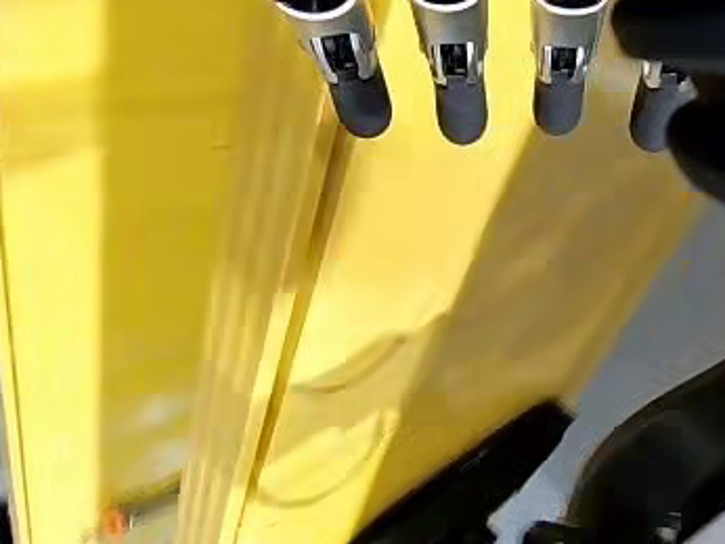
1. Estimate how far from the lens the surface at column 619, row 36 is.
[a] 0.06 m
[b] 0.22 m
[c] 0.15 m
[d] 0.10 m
[a] 0.06 m
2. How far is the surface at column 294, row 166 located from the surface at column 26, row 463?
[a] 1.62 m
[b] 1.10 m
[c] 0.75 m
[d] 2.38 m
[c] 0.75 m
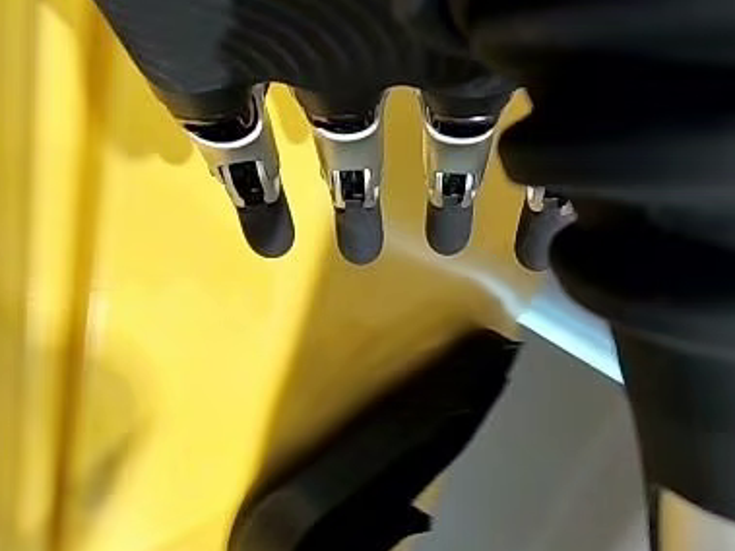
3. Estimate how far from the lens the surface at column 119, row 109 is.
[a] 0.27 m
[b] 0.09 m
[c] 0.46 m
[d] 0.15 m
[d] 0.15 m
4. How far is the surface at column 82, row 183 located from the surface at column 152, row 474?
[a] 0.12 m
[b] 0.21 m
[a] 0.12 m
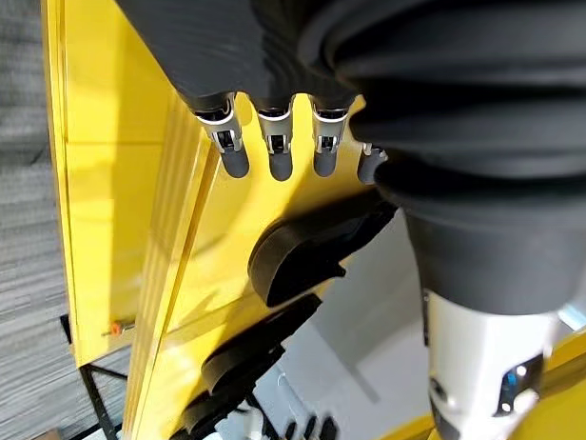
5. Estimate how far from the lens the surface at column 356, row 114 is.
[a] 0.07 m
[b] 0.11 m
[a] 0.07 m
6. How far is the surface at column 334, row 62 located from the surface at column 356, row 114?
0.01 m
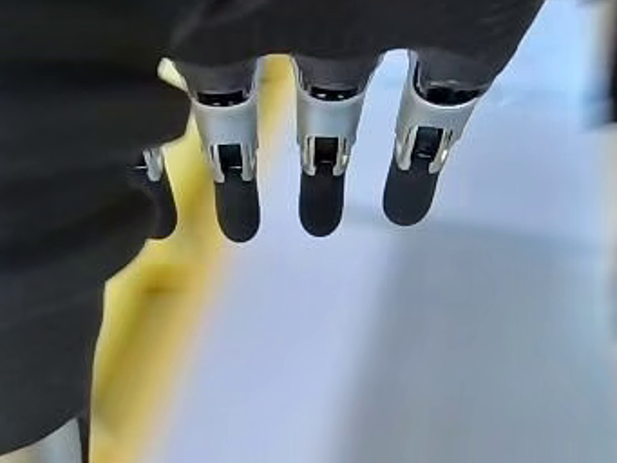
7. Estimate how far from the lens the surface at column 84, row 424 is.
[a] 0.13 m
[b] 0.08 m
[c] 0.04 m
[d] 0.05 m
[b] 0.08 m
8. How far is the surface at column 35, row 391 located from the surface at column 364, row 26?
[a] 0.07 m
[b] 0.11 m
[a] 0.07 m
